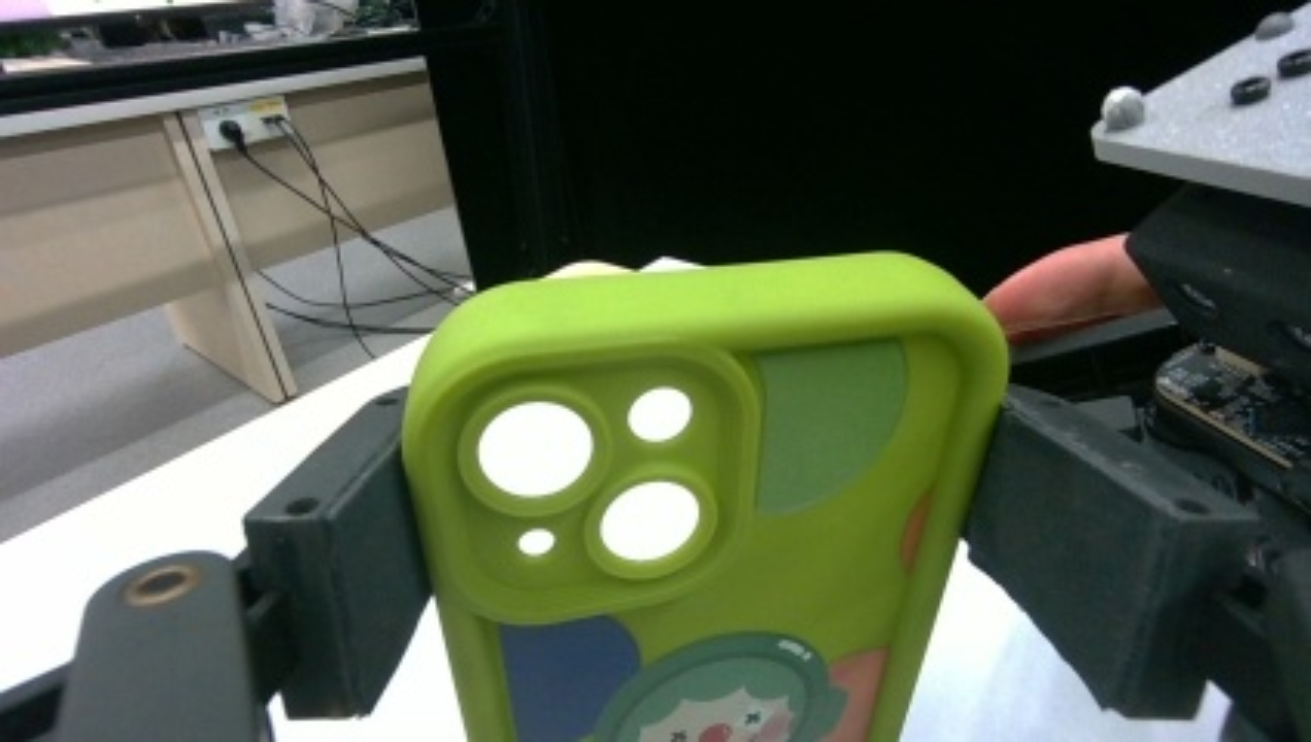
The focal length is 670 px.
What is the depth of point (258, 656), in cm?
6.2
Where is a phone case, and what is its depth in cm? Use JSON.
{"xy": [694, 443], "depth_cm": 8.3}
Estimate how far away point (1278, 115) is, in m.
0.10
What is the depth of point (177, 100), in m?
1.24
